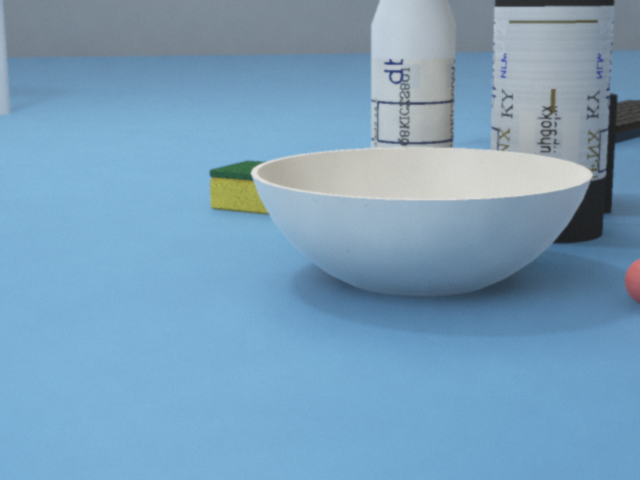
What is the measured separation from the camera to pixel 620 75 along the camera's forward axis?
88.35 inches

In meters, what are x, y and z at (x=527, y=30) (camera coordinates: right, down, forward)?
(0.130, -0.131, 0.665)

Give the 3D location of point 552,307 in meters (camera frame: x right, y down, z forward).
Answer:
(0.119, 0.035, 0.544)

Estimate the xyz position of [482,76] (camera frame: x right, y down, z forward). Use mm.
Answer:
(344, -347, 2248)

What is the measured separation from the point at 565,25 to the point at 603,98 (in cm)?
5.6

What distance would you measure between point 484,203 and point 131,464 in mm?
223

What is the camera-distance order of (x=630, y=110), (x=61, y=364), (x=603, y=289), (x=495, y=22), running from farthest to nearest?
(x=630, y=110)
(x=495, y=22)
(x=603, y=289)
(x=61, y=364)

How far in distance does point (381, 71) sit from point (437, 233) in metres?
0.263

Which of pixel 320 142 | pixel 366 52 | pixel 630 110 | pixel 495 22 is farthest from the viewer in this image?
pixel 366 52

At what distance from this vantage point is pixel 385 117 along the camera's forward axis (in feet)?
2.467

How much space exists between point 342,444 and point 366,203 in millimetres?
161

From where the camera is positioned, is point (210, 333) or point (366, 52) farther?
point (366, 52)

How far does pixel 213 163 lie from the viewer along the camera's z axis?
104.7cm

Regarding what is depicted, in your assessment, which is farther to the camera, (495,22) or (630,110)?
(630,110)

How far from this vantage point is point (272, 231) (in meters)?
0.731

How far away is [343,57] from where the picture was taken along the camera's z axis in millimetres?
3091

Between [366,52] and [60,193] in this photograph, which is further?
[366,52]

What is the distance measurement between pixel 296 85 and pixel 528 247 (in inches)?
60.56

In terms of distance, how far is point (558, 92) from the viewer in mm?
666

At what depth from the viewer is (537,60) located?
0.665 meters

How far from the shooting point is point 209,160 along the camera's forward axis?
1067 mm

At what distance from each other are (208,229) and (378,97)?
15.3 centimetres

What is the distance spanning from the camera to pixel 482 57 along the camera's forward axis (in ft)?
9.929
